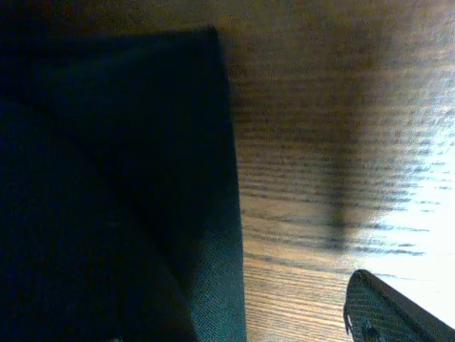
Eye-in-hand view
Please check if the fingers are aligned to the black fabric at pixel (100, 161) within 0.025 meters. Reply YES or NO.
NO
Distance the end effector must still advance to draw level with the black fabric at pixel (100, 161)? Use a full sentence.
Along the tool axis, the black fabric at pixel (100, 161) sits beyond the tool tip by 3.3 centimeters.
